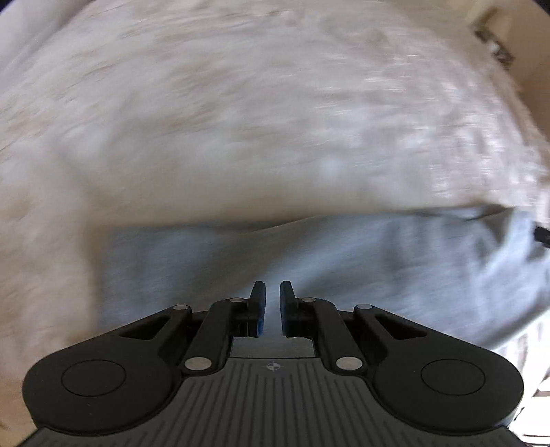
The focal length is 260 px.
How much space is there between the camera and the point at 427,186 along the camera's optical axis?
0.919 feet

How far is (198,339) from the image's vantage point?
0.238 ft

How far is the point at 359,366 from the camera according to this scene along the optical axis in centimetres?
6.0

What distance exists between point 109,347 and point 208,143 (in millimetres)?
218

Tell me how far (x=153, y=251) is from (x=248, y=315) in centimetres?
13.3

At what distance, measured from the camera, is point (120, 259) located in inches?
7.42

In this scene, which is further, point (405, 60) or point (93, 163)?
point (405, 60)

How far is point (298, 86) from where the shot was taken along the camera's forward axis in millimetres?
295

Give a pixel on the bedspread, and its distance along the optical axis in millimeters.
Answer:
[240,120], 257 millimeters

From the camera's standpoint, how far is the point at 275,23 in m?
0.357

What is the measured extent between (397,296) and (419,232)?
81 millimetres

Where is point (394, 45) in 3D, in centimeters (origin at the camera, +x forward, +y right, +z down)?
(42.3, 27.8, -43.1)

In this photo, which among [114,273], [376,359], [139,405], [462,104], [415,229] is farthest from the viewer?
[462,104]

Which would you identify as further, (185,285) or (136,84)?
(136,84)

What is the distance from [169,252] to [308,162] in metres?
0.158

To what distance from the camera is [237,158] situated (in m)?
0.240

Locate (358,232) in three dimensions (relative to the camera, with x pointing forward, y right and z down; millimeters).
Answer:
(236, 81, -1)

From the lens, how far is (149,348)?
0.212 ft
